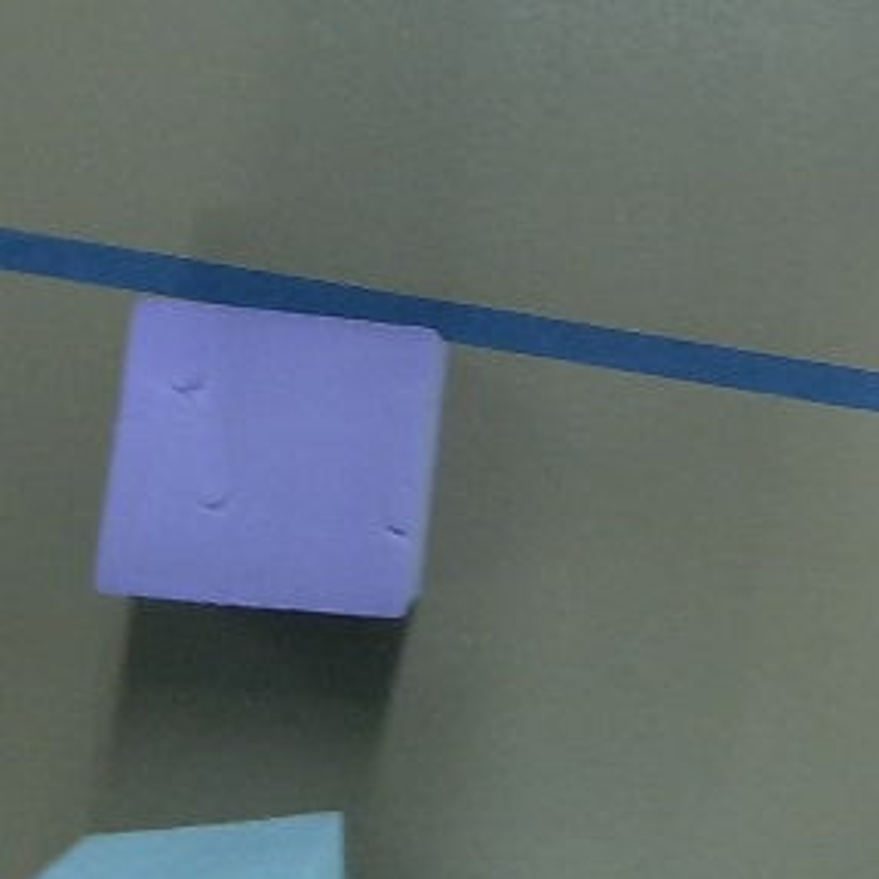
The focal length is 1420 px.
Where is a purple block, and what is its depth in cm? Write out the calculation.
Location: (275, 437)
Opposite edges: (114, 443), (432, 479)
Size in the image = √((432 − 114)² + (479 − 443)²) = 320 px
True size ≈ 6.4 cm
Depth = focal length × true size ÷ size in the image = 1420 × 6.4 ÷ 320 = 28.4 cm
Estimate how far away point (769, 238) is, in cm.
36.2
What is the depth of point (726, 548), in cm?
35.5
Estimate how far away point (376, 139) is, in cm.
35.4
